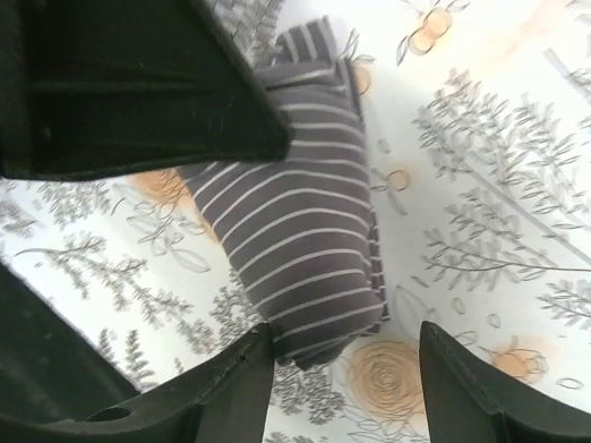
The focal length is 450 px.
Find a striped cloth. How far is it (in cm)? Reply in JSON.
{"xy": [294, 220], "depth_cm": 14.6}
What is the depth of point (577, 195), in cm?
16.3
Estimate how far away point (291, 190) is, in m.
0.146
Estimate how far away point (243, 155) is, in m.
0.143
